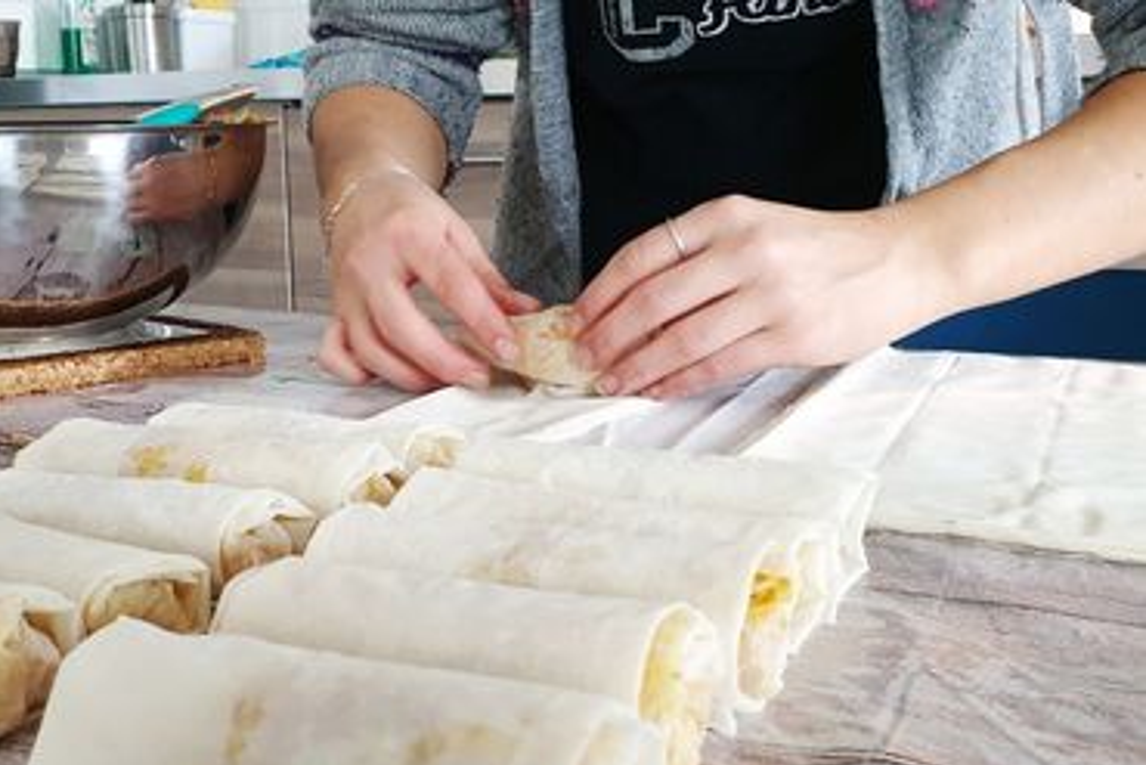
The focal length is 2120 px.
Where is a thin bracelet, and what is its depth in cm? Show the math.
Location: (351, 196)
Edge pixels: (323, 227), (398, 165)
Size in the image = √((398 − 323)² + (227 − 165)²) = 97 px
True size ≈ 5.5 cm
Distance = focal length × true size / size in the image = 2120 × 5.5 / 97 = 120.2 cm
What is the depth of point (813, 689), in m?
0.807
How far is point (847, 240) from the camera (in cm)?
101.7
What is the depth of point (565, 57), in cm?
129.3
